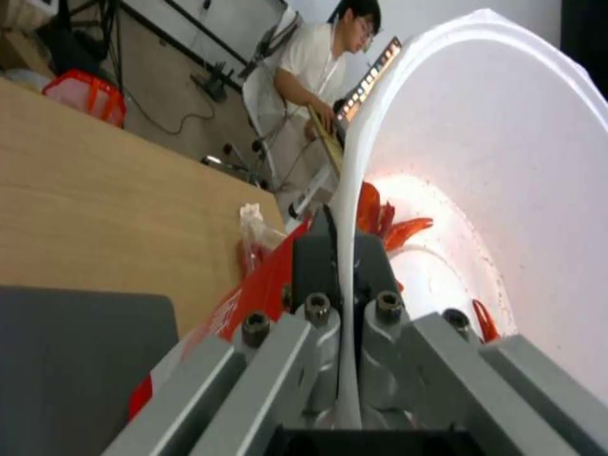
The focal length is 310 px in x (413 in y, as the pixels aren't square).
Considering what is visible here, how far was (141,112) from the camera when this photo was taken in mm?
2021

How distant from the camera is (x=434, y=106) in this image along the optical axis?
0.611 ft

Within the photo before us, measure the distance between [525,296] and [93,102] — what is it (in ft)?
5.19

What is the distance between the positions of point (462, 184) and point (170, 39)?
3.00 metres

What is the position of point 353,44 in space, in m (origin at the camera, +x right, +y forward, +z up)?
(0.337, 2.000, 0.908)

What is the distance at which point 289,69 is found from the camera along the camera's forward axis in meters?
1.86

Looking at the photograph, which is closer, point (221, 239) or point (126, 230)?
point (126, 230)

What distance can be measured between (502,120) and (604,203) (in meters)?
0.07

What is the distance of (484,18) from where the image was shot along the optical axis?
0.16 meters

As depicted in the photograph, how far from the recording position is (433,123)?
195 millimetres

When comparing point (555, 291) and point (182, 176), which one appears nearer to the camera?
point (555, 291)

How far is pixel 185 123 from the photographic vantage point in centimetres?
234.8

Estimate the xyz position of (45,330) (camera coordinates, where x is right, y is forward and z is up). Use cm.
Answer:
(-27.8, 33.3, -8.2)

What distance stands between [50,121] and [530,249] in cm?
61.4

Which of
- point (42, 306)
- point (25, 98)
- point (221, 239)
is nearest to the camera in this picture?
point (42, 306)

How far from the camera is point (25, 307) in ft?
1.08

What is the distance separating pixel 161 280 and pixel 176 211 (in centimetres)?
12.9

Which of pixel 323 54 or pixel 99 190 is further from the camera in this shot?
pixel 323 54

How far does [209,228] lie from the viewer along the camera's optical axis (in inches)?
24.09

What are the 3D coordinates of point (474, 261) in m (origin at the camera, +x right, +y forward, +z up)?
(0.128, 0.228, -0.017)

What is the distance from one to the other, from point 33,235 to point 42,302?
0.237 feet

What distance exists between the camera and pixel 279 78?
183.0 centimetres

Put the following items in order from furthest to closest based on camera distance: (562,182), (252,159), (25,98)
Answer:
(252,159)
(25,98)
(562,182)
